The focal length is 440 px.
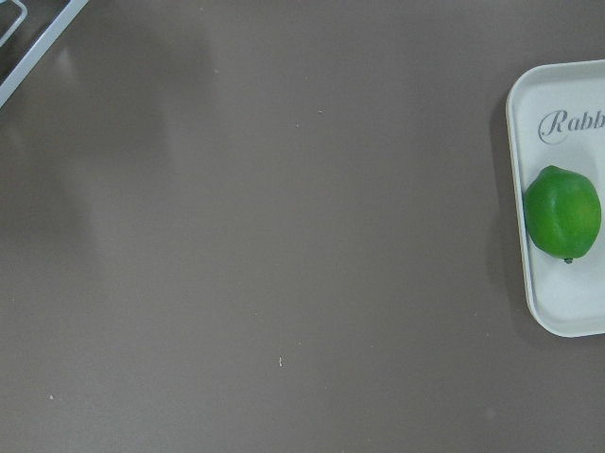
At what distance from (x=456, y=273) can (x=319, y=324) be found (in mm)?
120

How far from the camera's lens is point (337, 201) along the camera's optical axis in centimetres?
36.0

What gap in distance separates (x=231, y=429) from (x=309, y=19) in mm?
341

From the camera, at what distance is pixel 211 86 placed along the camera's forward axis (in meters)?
0.356

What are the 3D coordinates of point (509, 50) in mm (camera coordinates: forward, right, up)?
(363, 171, 148)

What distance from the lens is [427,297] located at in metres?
0.363

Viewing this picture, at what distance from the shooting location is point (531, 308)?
0.358 meters

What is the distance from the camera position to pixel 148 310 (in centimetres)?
35.6

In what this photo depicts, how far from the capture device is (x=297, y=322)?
360 millimetres

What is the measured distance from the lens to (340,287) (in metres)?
0.361

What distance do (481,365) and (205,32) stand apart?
35.5 cm

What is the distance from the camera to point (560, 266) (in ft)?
1.196

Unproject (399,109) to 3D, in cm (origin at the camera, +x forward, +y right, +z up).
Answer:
(36.1, 7.9, 9.8)

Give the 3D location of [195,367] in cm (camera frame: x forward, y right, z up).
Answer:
(35.8, -8.8, -11.3)

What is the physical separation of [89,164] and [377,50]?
251 millimetres

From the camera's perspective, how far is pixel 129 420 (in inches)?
14.02

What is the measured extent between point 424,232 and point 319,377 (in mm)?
148

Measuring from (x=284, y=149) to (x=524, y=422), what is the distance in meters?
0.302
